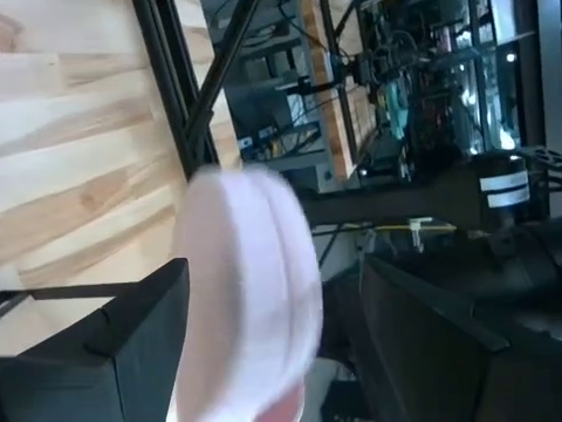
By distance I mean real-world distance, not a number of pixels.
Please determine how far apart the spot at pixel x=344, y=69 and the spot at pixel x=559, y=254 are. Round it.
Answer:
1.5 m.
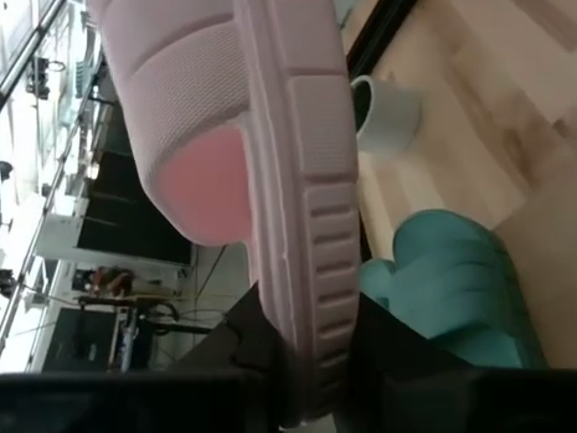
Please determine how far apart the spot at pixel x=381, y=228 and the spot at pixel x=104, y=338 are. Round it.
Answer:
2.8 m.
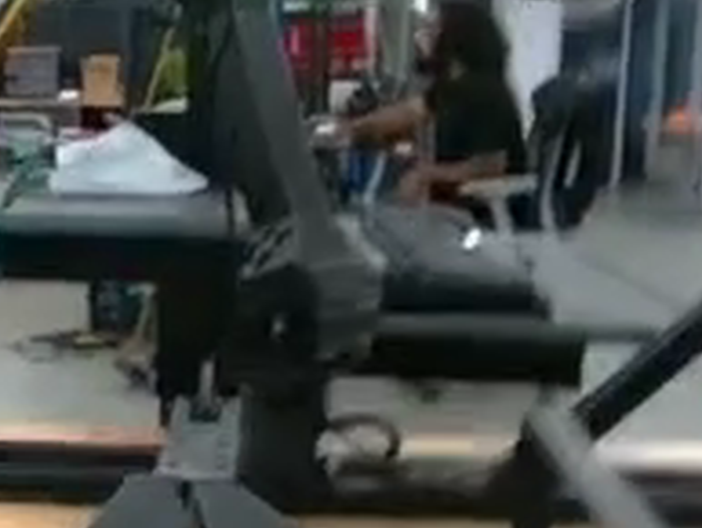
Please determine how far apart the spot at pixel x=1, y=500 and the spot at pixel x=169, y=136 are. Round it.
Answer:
0.7 m.
